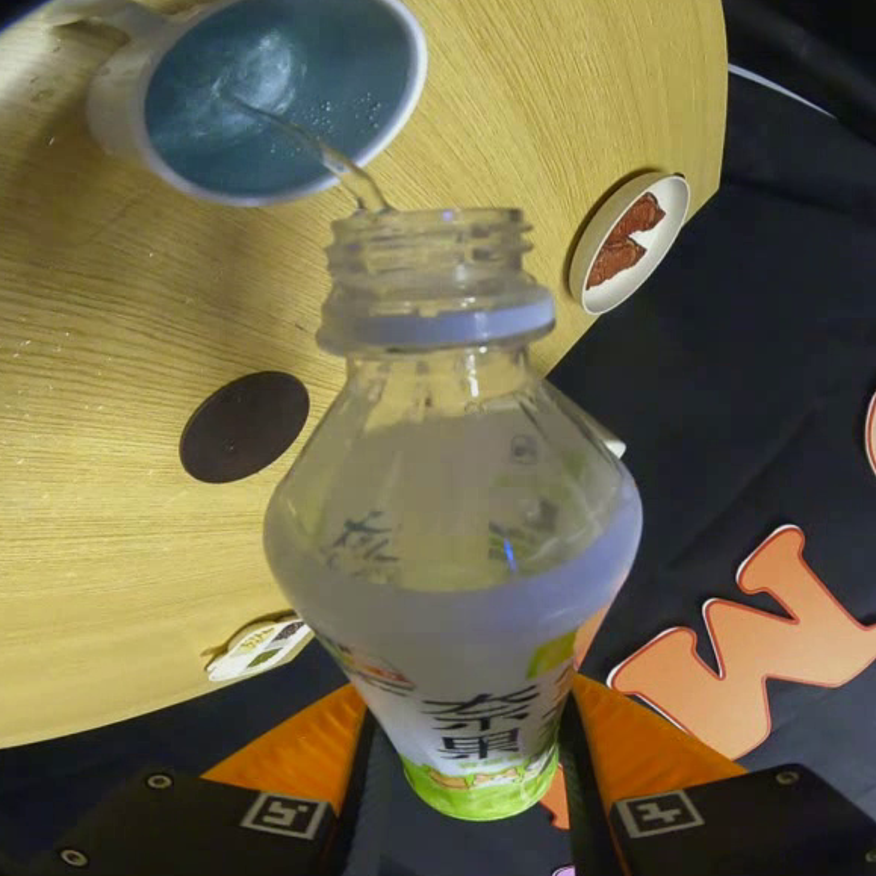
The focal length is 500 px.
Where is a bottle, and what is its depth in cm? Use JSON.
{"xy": [454, 506], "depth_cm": 6.7}
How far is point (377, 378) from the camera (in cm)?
7.0
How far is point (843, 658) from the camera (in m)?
0.514
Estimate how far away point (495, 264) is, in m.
0.063
